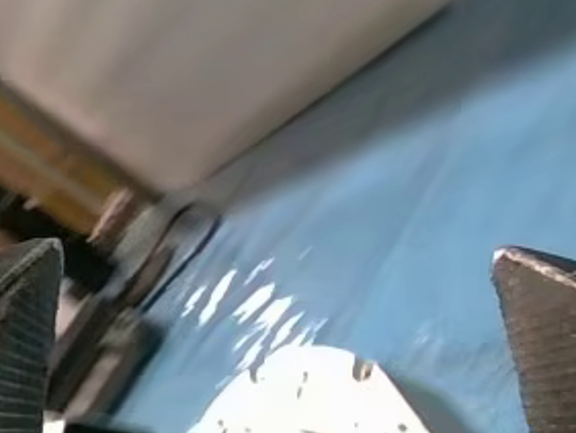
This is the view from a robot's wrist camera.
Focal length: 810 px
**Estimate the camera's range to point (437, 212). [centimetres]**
Close to 51.1 cm.

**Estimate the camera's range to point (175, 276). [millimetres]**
The camera is 967 mm from point (175, 276).

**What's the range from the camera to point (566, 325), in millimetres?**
The camera is 90 mm from point (566, 325).

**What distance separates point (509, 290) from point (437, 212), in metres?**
0.409 m

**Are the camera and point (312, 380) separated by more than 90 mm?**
Yes

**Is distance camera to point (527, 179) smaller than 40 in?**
Yes

